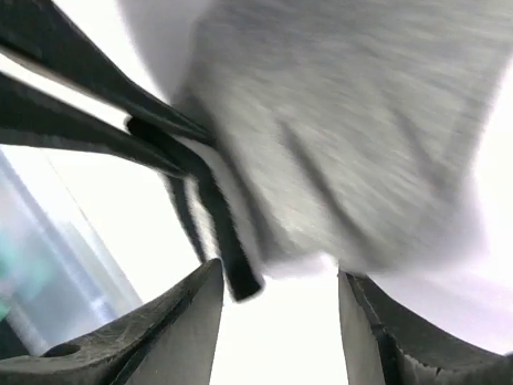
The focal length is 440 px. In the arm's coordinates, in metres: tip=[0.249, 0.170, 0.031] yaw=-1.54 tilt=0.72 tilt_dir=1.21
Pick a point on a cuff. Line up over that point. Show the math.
Cuff: pixel (252, 212)
Where the gripper would land: (307, 246)
Gap right in the image: about -0.023 m
Gap up in the image: about 0.007 m
Image right, in the arm's axes = (cos(yaw), sin(yaw)) = (cos(-1.54), sin(-1.54)) = (0.031, -1.000)
Image up, in the arm's axes = (-sin(yaw), cos(yaw)) = (1.000, 0.031)
Move = gap right * image right + gap up * image up = -0.023 * (0.031, -1.000) + 0.007 * (1.000, 0.031) = (0.006, 0.023) m
Target = tip + move = (0.249, 0.170) + (0.006, 0.023) = (0.255, 0.193) m
Length of the move = sqrt(0.006^2 + 0.023^2) = 0.024 m
Lined up already (within 0.02 m)? 0.024 >= 0.02, so no
